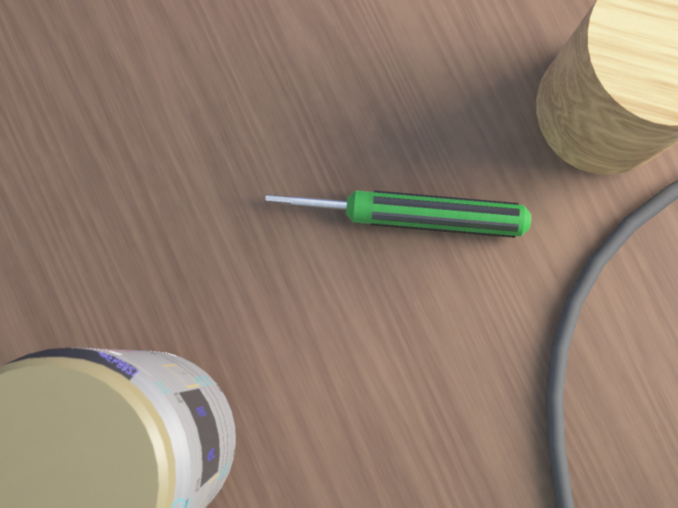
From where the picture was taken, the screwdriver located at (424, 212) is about 14 in away.
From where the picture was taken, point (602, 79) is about 12 in away.
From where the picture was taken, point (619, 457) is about 14 in away.
